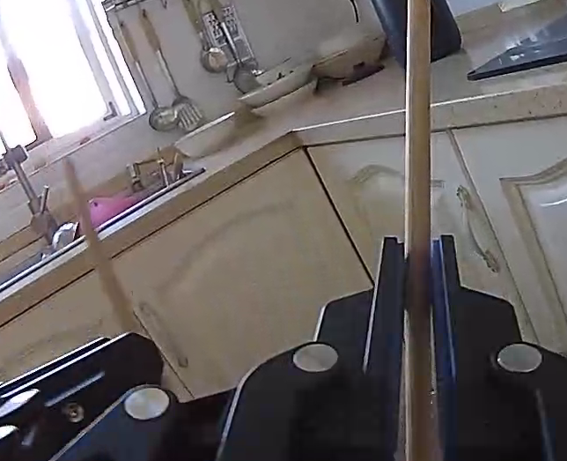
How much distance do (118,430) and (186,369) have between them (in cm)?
93.5

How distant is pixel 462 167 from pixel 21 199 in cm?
112.8

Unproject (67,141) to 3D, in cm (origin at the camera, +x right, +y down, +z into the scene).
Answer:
(-61.4, -21.5, 142.6)

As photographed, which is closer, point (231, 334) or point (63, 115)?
point (231, 334)

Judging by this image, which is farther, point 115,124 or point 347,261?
point 115,124

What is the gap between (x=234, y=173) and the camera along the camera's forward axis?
979 millimetres

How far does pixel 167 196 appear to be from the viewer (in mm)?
967

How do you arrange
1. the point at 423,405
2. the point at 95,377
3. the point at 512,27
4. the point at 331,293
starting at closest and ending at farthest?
the point at 423,405
the point at 95,377
the point at 512,27
the point at 331,293

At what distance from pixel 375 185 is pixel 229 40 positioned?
838mm

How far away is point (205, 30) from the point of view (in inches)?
58.48

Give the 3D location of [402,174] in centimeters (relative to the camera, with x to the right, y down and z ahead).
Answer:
(18.2, -8.6, 81.2)

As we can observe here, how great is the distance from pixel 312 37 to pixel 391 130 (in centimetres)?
96.4

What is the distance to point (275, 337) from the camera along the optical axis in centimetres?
104.0

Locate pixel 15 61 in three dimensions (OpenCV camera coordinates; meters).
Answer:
(-0.787, -0.419, 1.359)

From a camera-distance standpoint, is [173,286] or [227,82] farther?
[227,82]

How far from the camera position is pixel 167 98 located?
1.472m

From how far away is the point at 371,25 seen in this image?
1.542 meters

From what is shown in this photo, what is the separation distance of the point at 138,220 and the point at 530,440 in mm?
891

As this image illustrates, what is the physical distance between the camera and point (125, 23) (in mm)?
1397

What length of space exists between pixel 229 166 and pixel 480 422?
923 millimetres

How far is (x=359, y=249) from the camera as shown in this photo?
1087 mm

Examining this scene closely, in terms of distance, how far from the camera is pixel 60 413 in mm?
132

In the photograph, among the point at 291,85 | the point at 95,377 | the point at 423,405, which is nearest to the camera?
the point at 423,405
